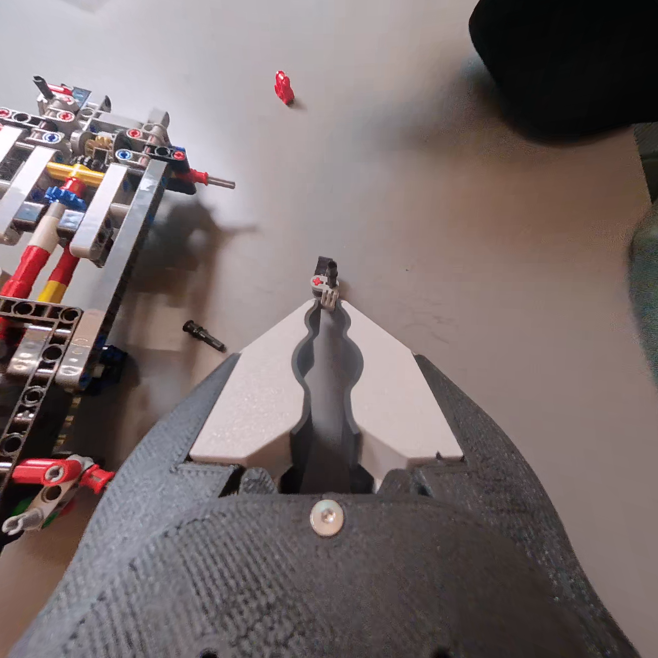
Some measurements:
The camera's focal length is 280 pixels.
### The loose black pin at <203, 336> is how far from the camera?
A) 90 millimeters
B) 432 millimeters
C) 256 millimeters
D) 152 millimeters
D

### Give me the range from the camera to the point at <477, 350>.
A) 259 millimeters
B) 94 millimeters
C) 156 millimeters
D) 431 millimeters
C

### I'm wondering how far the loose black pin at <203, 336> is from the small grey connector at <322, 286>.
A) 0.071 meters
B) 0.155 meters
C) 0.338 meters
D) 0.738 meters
A

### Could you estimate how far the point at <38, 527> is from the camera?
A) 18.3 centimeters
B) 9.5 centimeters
B

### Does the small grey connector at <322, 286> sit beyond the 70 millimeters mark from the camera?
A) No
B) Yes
B

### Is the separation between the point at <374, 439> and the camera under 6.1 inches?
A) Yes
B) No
A

